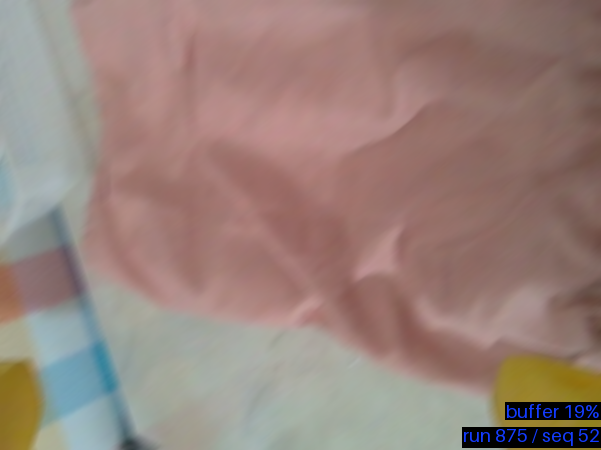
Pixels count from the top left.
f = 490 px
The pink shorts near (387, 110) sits 10 in from the camera.
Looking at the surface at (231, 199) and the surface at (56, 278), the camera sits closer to the surface at (231, 199).
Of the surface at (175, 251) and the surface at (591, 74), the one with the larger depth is the surface at (175, 251).
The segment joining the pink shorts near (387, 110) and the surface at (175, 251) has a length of 9 in.
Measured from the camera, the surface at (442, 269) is 10 in away.
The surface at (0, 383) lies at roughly 3 in from the camera.
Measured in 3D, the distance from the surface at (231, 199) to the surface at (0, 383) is 11 in.
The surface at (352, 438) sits 15 in from the camera.
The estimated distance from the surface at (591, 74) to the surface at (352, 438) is 12 in.
